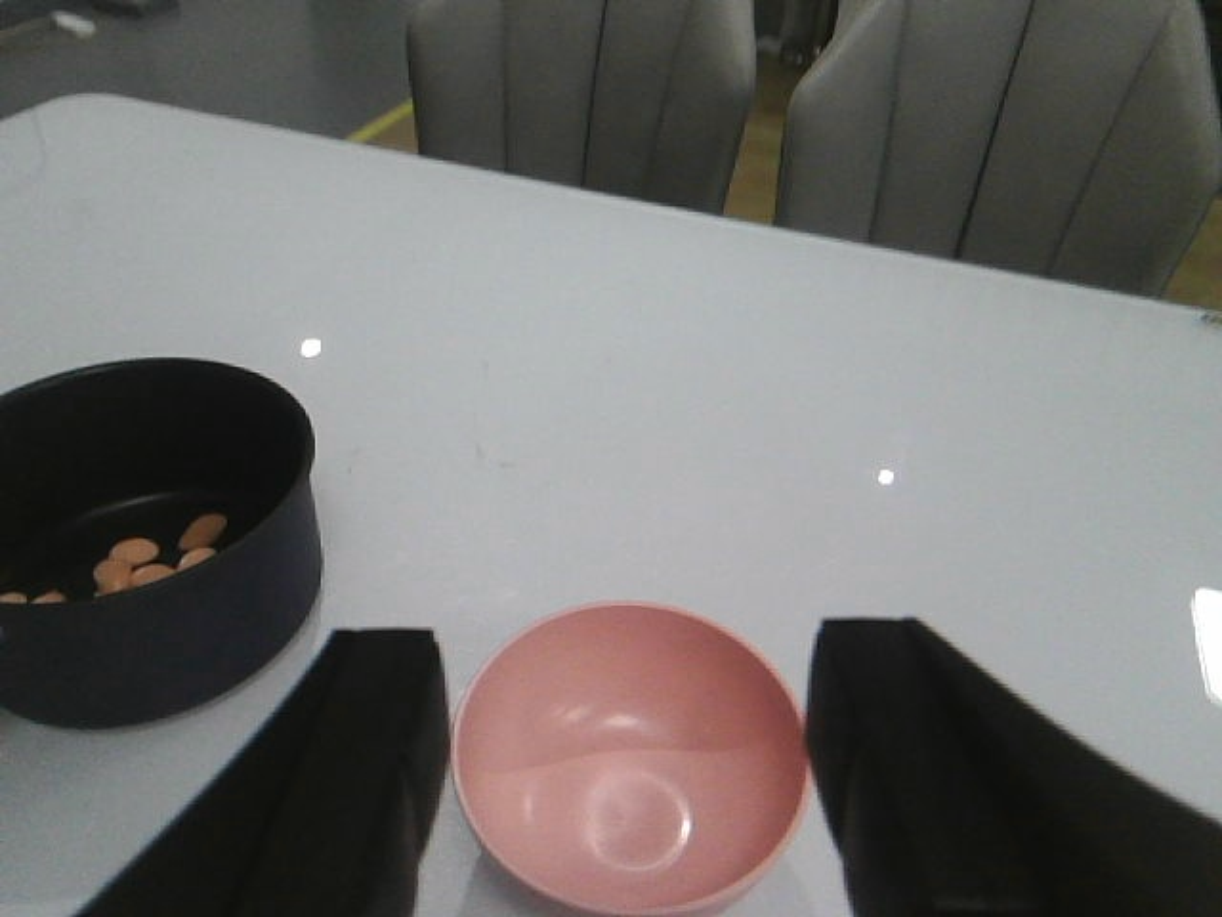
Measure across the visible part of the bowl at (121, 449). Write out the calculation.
Physical size ~ 17.7 cm
Edges: (160, 360), (160, 715)
Size in pixels = 715 - 360 = 355 px
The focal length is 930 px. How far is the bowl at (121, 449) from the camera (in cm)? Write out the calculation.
Distance = focal length * physical size / size in pixels = 930 * 17.7 / 355 = 46.4 cm
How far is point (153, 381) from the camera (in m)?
0.47
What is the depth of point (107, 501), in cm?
49.7
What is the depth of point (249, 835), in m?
0.08
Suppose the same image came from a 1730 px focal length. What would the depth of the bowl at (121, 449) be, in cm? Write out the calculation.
Distance = focal length * physical size / size in pixels = 1730 * 17.7 / 355 = 86.3 cm
